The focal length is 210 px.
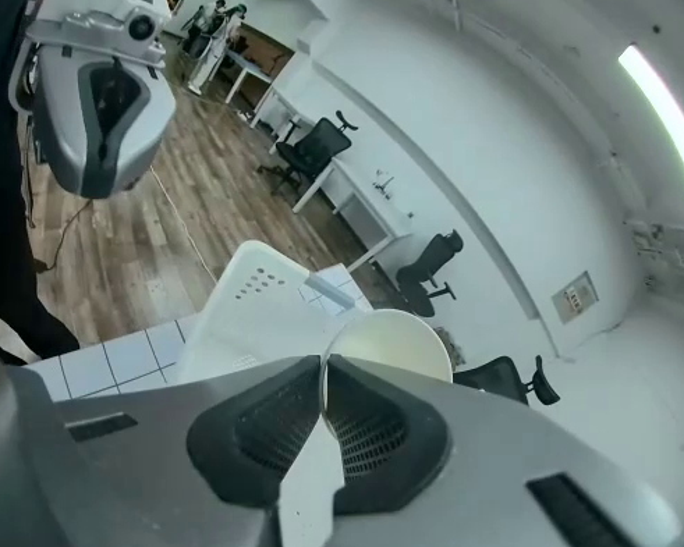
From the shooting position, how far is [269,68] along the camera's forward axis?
266.0cm

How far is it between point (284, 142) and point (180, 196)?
1391 millimetres

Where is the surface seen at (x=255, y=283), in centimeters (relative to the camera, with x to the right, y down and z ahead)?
(-10.8, 1.4, 25.1)

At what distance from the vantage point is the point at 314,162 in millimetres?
2294

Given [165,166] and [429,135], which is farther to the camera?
[429,135]

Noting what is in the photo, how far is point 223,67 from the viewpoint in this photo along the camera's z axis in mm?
2895

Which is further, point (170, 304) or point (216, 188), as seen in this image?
point (216, 188)

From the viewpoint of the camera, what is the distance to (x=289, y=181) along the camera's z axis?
8.125 ft

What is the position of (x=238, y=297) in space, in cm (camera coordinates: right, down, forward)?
(-14.1, 3.5, 27.0)

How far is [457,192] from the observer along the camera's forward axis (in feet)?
7.344

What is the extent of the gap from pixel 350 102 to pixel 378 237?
2.009m

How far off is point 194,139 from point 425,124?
8.822 ft

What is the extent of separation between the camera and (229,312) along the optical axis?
0.293 m

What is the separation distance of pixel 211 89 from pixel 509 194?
492.4cm

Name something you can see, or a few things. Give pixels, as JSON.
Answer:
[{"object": "cream cup", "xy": [394, 343]}]

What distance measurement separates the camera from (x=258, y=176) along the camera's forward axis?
2.173 meters

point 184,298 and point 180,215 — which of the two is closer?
point 184,298

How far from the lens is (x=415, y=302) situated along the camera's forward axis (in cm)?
220.4
